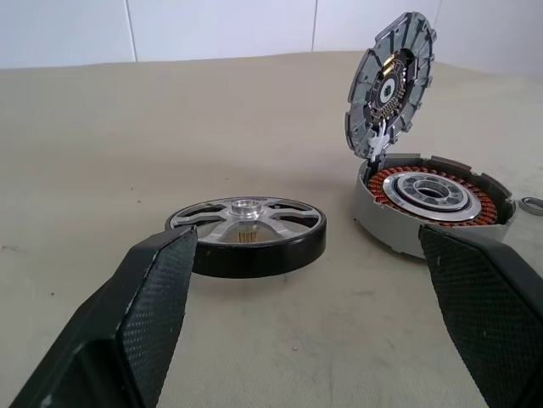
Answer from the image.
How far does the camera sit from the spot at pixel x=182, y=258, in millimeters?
approx. 90 millimeters
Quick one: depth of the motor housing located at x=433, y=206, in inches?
approx. 7.3 inches
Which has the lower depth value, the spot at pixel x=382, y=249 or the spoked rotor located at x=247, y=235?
the spoked rotor located at x=247, y=235
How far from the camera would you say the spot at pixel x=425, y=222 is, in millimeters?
approx. 166 millimeters
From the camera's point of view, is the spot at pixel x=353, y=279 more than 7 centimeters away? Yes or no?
yes
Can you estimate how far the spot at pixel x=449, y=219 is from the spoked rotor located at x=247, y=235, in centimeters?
approx. 10.9 centimeters
